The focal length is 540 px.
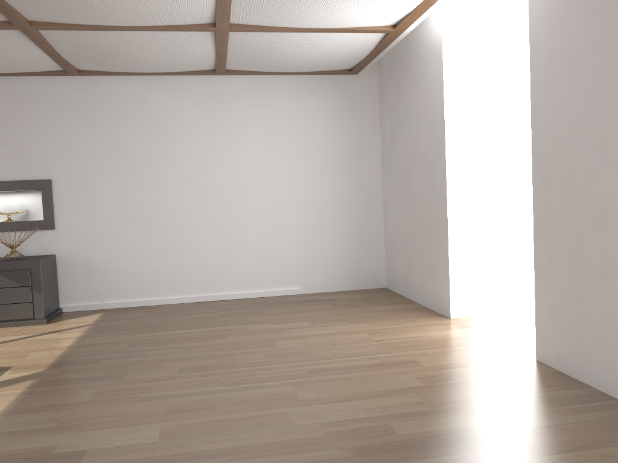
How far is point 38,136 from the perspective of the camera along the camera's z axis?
5.41 metres

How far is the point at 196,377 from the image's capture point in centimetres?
323

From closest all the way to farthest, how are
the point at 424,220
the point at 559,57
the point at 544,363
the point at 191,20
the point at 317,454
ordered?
the point at 317,454 < the point at 559,57 < the point at 544,363 < the point at 191,20 < the point at 424,220

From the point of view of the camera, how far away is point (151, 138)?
5.60 meters

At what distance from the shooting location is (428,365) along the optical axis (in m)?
3.25

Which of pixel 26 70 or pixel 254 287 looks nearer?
pixel 26 70

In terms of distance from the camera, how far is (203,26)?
13.1ft

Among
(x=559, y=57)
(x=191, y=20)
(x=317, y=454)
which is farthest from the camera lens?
(x=191, y=20)

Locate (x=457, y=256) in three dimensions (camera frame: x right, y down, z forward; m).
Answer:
(1.23, 0.21, 4.44)

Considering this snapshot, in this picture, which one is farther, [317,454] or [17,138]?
[17,138]

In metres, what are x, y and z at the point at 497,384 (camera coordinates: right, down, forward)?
(1.02, 0.83, 2.89)

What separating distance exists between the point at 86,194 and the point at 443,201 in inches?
141

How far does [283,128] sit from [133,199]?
1768 millimetres

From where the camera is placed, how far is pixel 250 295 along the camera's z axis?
5.84 meters

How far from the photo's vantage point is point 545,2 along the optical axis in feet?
9.83

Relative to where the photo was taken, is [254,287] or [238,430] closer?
[238,430]

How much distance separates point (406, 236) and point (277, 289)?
5.07 ft

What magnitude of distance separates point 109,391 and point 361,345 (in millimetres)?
1667

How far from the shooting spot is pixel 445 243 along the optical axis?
4485 mm

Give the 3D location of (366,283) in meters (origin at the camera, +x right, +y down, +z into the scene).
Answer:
(0.65, 0.59, 6.08)

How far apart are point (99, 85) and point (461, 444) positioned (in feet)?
16.1

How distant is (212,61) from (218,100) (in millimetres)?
738

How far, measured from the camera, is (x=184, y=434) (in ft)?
7.98
